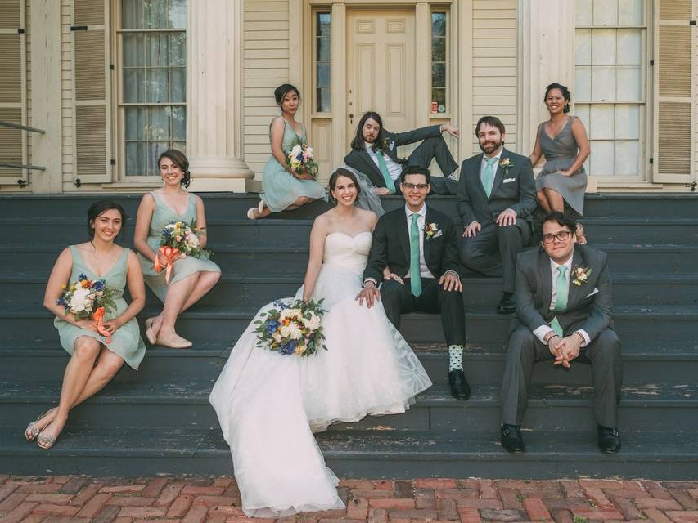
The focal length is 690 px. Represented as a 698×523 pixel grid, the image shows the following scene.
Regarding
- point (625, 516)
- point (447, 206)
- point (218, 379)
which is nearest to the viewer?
point (625, 516)

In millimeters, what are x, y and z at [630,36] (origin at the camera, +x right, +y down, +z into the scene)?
(3387, -2713, 8280)

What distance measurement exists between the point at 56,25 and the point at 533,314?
281 inches

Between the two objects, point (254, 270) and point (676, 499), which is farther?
point (254, 270)

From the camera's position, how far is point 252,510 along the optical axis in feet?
11.0

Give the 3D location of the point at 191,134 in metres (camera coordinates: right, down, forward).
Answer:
(-1.46, -1.18, 6.49)

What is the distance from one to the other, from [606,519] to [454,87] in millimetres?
6242

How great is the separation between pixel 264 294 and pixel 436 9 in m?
5.15

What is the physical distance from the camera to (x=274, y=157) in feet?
20.9

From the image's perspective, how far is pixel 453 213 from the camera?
5.99m

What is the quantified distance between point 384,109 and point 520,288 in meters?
5.11

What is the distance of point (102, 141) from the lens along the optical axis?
8.52 m

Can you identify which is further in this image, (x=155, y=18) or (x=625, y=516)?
(x=155, y=18)

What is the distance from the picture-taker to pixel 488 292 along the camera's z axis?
5043 mm

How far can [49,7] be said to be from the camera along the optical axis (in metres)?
8.42

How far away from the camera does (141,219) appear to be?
4975mm

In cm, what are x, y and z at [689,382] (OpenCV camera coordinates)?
(211, 75, 425)

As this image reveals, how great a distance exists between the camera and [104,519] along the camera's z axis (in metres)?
3.32

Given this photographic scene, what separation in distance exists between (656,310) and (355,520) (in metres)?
2.71

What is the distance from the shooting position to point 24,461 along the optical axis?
386 centimetres

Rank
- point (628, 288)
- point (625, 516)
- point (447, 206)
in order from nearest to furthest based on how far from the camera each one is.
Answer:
point (625, 516) → point (628, 288) → point (447, 206)

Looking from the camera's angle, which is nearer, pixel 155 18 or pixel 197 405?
pixel 197 405

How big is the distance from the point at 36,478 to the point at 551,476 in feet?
9.10
